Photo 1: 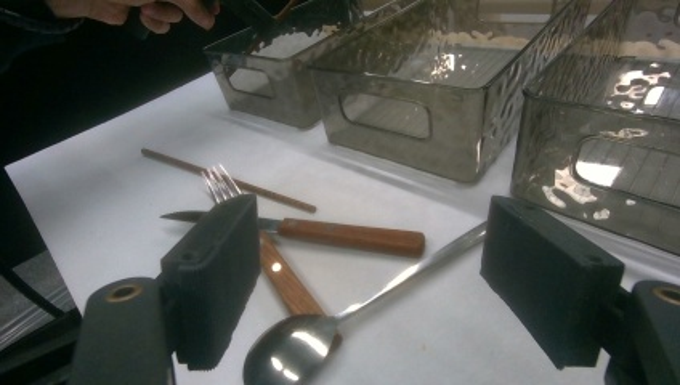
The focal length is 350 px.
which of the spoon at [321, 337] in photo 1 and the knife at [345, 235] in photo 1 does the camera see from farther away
The knife
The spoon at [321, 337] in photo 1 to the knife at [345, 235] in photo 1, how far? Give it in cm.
6.9 centimetres
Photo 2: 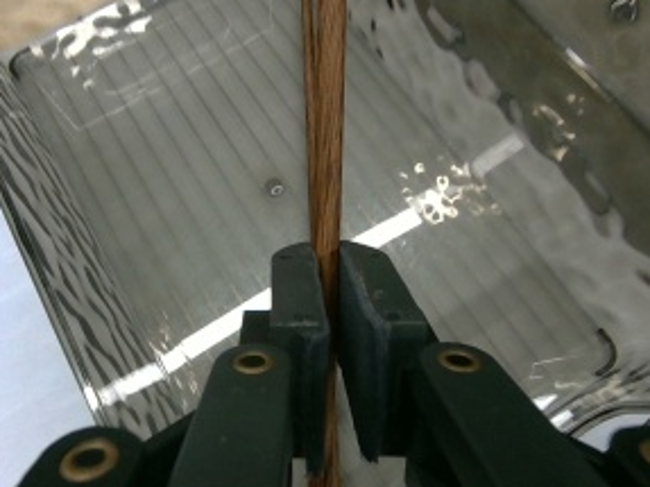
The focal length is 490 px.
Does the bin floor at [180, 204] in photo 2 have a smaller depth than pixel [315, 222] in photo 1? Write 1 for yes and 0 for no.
1
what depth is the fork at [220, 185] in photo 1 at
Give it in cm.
32.0 centimetres
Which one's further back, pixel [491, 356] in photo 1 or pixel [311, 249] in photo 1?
Pixel [311, 249] in photo 1
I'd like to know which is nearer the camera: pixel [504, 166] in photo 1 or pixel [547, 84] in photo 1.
Pixel [547, 84] in photo 1
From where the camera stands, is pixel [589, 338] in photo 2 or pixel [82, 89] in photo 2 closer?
Pixel [589, 338] in photo 2
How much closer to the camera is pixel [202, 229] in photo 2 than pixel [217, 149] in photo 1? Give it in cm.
17.3 centimetres
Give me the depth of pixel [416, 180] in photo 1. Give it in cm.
27.2 centimetres
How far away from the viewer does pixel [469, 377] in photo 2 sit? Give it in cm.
6.7 centimetres
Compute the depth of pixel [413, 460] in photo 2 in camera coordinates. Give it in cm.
7.5 centimetres
